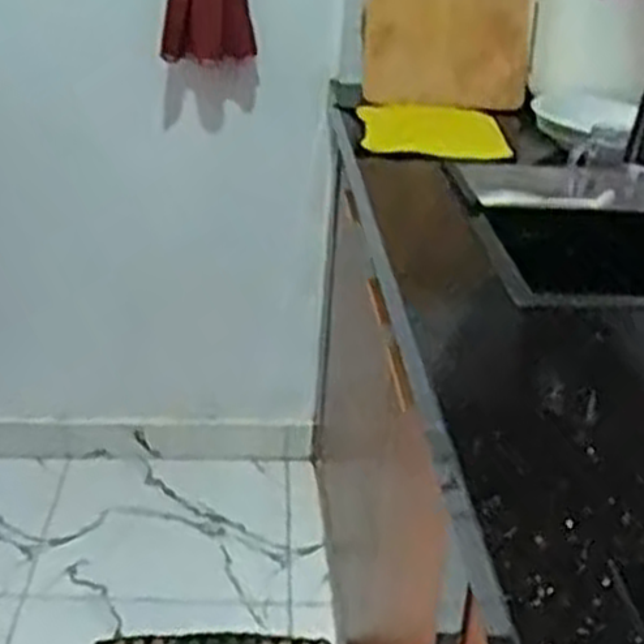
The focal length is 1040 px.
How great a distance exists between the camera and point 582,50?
5.468ft

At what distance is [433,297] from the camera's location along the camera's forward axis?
4.475 ft

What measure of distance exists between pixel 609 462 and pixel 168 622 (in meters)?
0.864

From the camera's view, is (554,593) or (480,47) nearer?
(554,593)

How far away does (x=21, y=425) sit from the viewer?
2276mm

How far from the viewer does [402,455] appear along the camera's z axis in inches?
79.25

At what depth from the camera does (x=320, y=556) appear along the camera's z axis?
207.9cm

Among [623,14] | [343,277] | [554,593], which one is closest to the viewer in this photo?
[554,593]

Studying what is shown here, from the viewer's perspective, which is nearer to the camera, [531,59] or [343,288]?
[531,59]

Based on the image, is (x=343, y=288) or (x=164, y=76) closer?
(x=164, y=76)

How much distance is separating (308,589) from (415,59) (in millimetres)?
1003

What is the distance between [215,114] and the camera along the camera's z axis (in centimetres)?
194.1

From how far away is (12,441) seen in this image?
2.274 metres

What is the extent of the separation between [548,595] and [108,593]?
4.506 ft

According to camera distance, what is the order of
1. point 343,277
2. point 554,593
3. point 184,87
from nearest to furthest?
1. point 554,593
2. point 184,87
3. point 343,277

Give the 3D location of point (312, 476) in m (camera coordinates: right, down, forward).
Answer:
(-0.022, 0.345, 2.328)

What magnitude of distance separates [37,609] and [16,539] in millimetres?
196

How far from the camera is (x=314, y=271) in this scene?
2.079m

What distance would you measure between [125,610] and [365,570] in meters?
0.451

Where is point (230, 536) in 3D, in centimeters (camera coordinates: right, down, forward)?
(-18.7, 43.5, 211.5)

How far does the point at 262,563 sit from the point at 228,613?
0.153 m

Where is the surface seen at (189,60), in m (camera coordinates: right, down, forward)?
(-0.232, -0.458, 1.812)

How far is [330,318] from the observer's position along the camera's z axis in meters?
2.185
